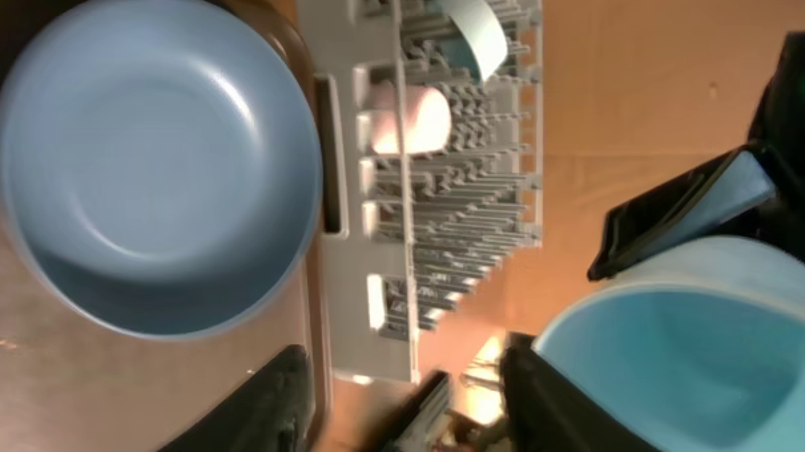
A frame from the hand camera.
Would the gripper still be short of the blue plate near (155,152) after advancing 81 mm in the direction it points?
Yes.
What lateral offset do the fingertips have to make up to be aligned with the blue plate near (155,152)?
162 mm left.
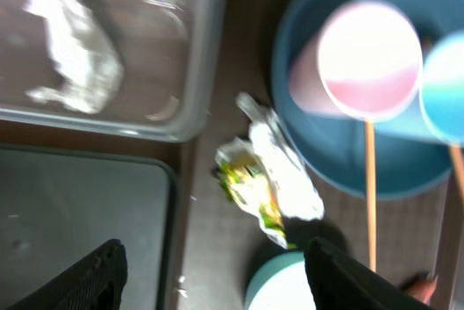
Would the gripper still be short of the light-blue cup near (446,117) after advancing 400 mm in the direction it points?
No.
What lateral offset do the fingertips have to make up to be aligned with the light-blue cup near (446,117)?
187 mm right.
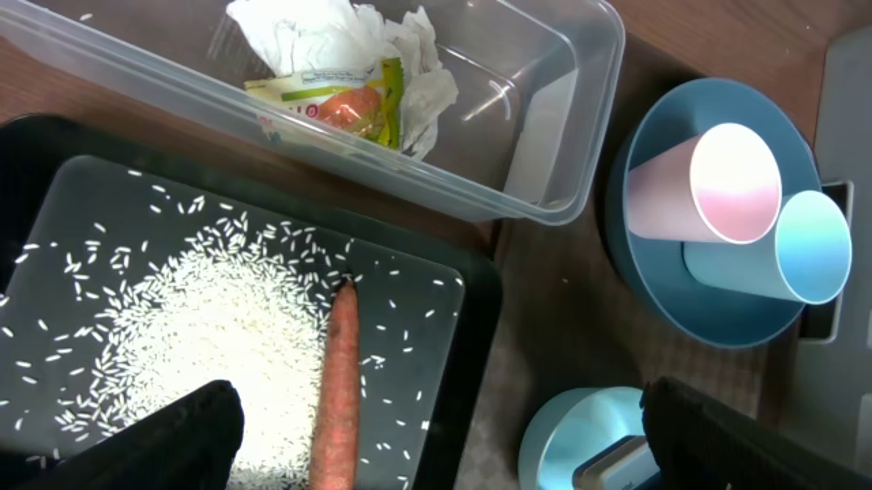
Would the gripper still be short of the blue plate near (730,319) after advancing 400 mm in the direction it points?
No.
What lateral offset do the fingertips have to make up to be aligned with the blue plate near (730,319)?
229 mm right.
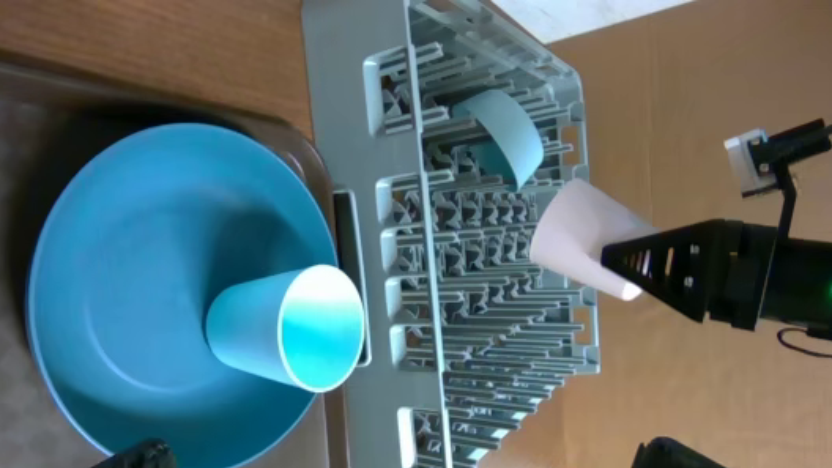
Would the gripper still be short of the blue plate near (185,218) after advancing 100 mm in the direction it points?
Yes.
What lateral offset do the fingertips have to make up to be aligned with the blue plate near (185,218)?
141 mm left.
